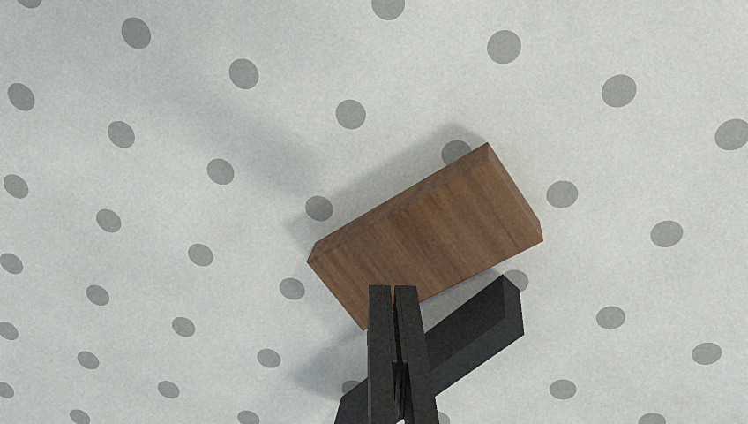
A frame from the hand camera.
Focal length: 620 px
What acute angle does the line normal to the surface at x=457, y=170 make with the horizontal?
1 degree.
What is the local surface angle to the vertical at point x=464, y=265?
90 degrees.
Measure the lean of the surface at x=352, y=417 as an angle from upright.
0 degrees.
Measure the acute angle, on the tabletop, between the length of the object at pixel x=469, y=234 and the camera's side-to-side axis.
36 degrees.
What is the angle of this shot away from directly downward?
28 degrees.
